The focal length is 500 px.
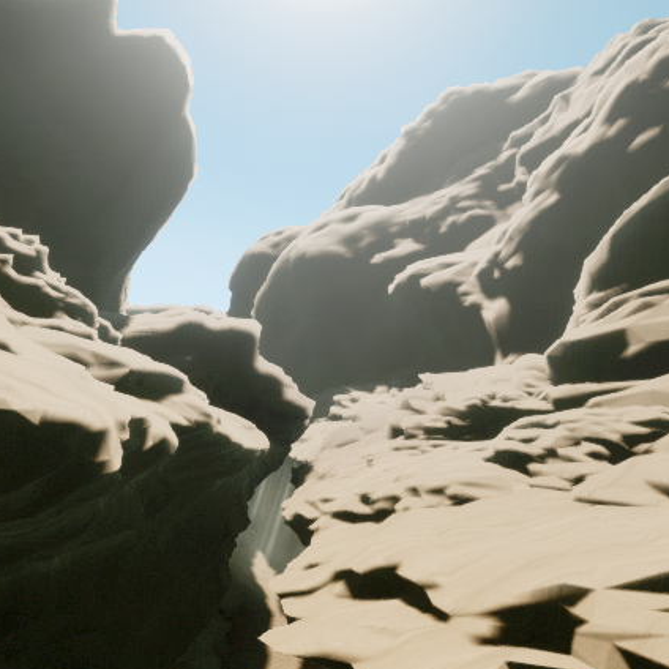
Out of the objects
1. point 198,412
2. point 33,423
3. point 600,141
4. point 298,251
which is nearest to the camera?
point 33,423

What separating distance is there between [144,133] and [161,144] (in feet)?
4.92

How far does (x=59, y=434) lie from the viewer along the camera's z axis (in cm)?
524

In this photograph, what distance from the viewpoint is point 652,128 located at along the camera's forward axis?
35253 millimetres

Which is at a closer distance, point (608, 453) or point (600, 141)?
point (608, 453)

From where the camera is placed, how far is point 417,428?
21.2m

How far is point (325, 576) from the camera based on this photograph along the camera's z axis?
30.8 feet

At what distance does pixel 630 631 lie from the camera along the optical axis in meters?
4.70

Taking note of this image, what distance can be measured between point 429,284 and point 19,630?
4155 cm

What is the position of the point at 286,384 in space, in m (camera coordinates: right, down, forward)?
(-2.68, 2.68, 26.53)

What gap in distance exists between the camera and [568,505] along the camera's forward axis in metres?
11.7

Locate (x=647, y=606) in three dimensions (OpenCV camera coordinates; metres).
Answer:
(2.79, 2.48, 4.90)

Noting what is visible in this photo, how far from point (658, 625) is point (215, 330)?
900 inches

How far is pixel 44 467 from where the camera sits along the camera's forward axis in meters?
5.06

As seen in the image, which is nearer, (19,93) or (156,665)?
(156,665)

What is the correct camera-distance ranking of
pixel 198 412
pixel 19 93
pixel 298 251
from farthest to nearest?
pixel 298 251 > pixel 19 93 > pixel 198 412

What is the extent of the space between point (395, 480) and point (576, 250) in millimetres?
31390

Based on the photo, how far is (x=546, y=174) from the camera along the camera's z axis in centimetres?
4243

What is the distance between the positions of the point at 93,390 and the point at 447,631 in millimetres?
5746

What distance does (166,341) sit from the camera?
25487 mm

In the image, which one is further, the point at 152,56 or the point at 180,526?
the point at 152,56

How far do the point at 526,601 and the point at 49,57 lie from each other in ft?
129

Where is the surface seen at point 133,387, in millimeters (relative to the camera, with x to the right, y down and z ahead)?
(-4775, 1260, 11350)
